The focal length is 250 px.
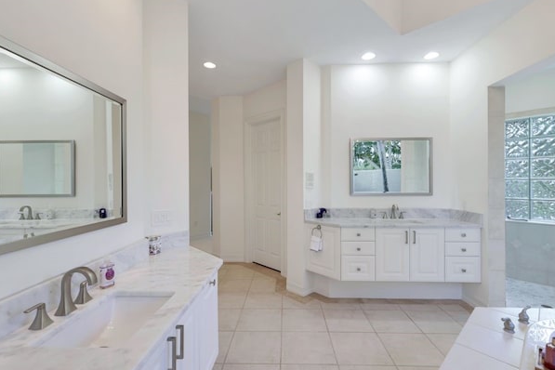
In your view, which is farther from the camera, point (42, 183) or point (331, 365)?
point (331, 365)

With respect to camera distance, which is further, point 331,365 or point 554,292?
point 554,292

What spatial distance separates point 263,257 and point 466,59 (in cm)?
376

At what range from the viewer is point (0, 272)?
2.87ft

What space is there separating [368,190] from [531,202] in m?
2.67

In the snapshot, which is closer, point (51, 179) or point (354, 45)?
point (51, 179)

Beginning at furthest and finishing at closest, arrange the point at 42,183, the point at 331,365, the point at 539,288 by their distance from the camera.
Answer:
the point at 539,288, the point at 331,365, the point at 42,183

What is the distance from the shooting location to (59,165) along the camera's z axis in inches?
46.3

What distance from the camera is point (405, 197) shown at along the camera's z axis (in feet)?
10.3

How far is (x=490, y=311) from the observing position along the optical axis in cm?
120

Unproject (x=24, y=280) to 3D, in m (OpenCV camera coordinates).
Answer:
(-0.96, 0.36, 0.96)

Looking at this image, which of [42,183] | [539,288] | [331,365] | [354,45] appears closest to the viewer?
[42,183]

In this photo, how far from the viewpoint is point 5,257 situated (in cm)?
89

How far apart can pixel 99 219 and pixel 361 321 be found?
2.43m

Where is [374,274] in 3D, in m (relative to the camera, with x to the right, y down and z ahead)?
(1.07, 0.99, 2.73)

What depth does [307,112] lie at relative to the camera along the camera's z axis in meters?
3.09

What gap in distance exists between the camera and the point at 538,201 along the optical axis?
11.9ft

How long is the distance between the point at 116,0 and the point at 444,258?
3562 millimetres

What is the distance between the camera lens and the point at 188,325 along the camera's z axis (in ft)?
3.93

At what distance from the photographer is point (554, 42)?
1.93 m

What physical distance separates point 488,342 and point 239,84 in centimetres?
383

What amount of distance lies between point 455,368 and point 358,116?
2.84 meters

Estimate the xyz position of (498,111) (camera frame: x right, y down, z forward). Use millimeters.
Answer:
(2279, -759, 2568)
